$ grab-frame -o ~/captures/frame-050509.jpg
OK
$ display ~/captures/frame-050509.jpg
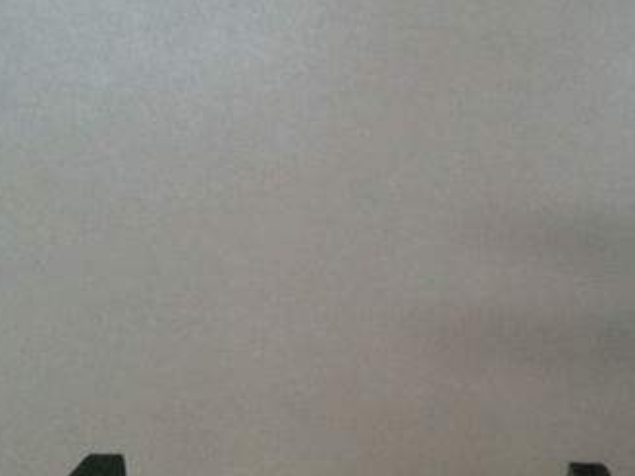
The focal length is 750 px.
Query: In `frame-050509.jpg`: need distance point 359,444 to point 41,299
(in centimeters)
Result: 29.1 cm
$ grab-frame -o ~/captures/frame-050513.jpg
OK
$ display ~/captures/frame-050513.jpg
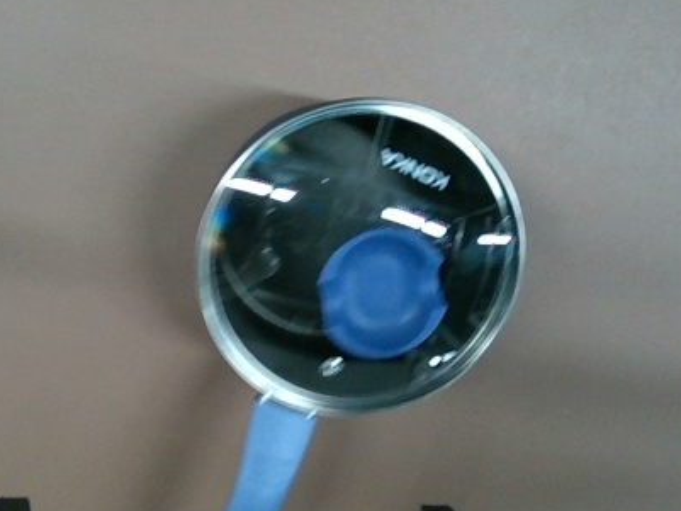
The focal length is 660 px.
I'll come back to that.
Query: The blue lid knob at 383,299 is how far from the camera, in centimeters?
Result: 30.6 cm
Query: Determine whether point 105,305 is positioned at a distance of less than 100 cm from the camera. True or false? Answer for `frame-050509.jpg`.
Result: True
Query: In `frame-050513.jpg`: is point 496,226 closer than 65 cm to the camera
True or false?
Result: True
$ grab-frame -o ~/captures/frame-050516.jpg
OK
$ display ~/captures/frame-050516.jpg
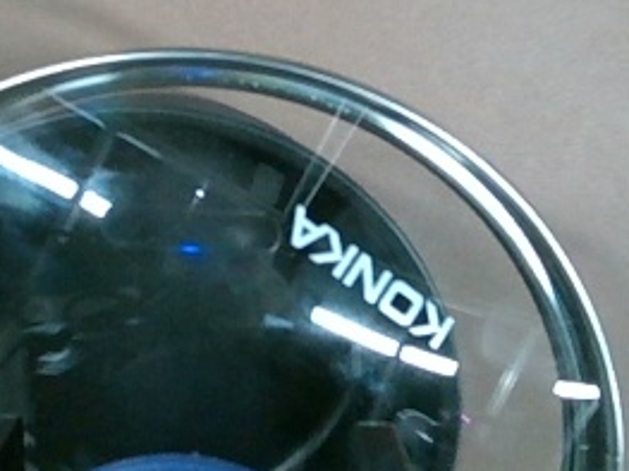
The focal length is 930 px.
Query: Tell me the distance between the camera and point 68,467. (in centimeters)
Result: 21.2 cm
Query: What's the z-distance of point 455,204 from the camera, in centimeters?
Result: 31.4 cm
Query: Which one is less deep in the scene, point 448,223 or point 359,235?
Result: Point 359,235
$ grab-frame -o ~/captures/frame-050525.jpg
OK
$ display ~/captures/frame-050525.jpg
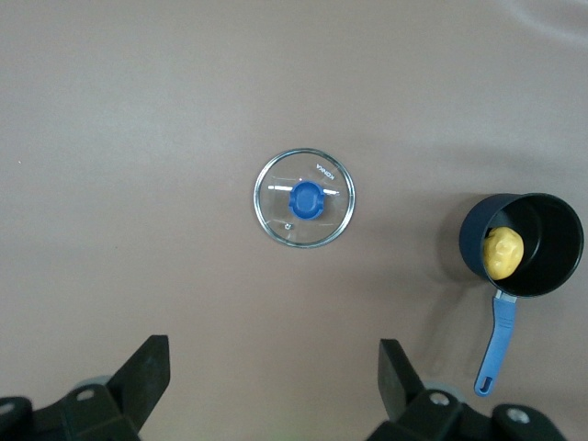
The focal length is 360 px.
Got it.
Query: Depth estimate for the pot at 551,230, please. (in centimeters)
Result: 60.5 cm
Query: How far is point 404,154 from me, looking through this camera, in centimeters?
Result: 61.6 cm
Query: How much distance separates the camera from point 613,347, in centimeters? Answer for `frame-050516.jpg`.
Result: 35.4 cm
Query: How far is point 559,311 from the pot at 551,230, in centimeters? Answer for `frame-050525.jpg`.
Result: 18.1 cm
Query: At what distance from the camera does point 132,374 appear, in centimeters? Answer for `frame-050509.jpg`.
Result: 64.7 cm
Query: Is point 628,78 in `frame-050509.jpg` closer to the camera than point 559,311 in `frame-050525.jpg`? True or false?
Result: True
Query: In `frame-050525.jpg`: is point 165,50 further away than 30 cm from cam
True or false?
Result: True
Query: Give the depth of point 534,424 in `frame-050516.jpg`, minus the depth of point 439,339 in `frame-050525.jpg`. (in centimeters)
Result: -40.7 cm
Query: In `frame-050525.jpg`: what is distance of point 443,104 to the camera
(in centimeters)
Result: 60.7 cm
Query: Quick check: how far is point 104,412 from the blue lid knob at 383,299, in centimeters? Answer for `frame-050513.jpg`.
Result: 24.2 cm
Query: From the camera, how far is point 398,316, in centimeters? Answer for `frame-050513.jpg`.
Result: 30.7 cm
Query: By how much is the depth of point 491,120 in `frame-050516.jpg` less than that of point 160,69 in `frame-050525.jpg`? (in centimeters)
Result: 25.2 cm
